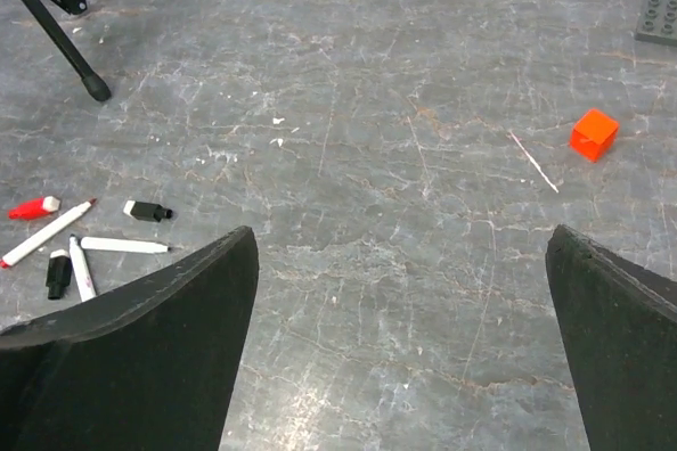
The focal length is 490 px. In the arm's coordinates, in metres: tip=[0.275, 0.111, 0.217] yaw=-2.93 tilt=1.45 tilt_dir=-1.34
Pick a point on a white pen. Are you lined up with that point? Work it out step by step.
White pen: pixel (76, 212)
Going straight down, the gripper lands at: (447, 370)
Gap right in the image: about -0.315 m
Gap up in the image: about 0.135 m
Image right, in the arm's axes = (cos(yaw), sin(yaw)) = (cos(-2.93), sin(-2.93)) = (-0.978, -0.210)
Image up, in the arm's axes = (-sin(yaw), cos(yaw)) = (0.210, -0.978)
Move = gap right * image right + gap up * image up = -0.315 * (-0.978, -0.210) + 0.135 * (0.210, -0.978) = (0.336, -0.066) m
New position = tip + move = (0.275, 0.111) + (0.336, -0.066) = (0.611, 0.045) m
Length of the move = sqrt(0.336^2 + (-0.066)^2) = 0.342 m
Lined up (within 0.02 m)? 0.342 >= 0.02, so no
